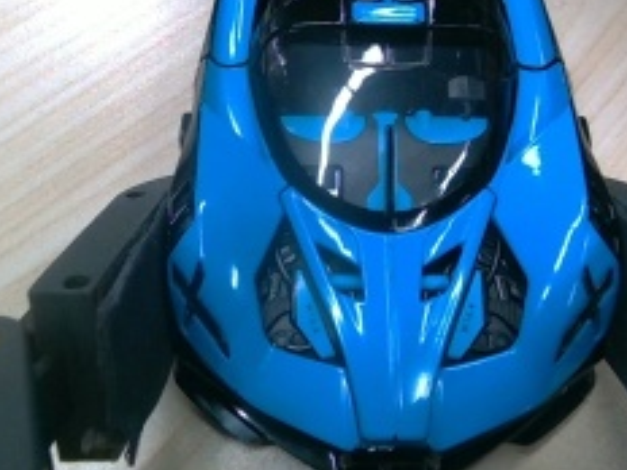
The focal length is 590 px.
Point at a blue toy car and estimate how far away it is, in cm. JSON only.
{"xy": [393, 241], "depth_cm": 7.7}
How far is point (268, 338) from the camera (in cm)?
7.3
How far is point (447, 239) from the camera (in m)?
0.08
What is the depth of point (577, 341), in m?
0.07
